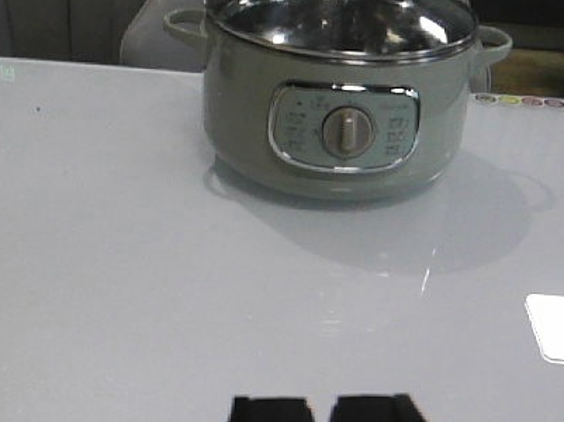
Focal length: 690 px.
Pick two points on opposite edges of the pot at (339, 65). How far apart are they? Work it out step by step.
Physical size ≈ 25.3 cm
Edges: (206, 132), (476, 20)
Apparent size = √((476 - 206)² + (132 - 20)²) = 292 px
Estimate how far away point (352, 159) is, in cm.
54.9
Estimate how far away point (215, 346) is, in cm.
45.3
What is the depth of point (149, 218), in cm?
57.5
